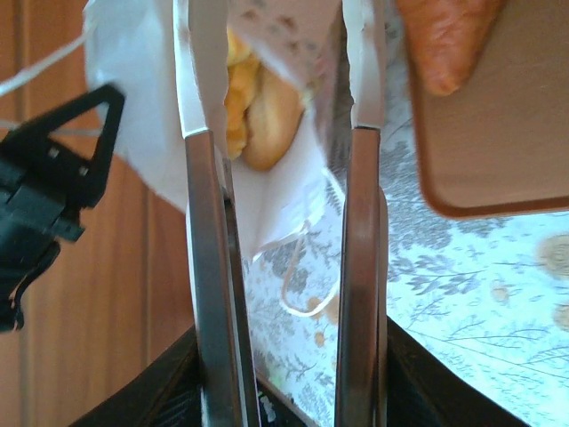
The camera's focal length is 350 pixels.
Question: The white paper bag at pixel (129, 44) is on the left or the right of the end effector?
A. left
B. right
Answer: A

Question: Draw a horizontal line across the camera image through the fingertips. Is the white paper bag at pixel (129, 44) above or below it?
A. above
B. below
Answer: A

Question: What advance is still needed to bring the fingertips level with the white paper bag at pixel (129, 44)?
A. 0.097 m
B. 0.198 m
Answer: B

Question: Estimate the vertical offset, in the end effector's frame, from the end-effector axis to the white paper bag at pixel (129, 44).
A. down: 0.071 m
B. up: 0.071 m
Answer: B

